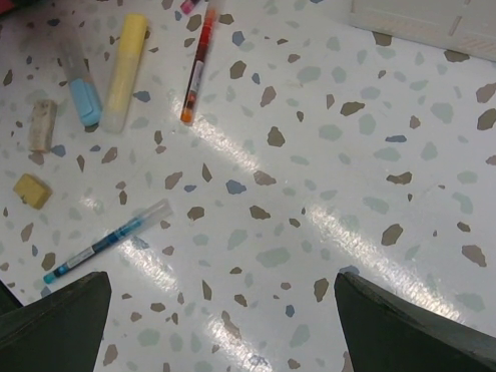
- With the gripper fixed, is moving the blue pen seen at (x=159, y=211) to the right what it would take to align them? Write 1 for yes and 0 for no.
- 1
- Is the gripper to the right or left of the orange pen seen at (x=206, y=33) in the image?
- Right.
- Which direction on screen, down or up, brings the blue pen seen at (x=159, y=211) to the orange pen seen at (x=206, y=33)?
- Up.
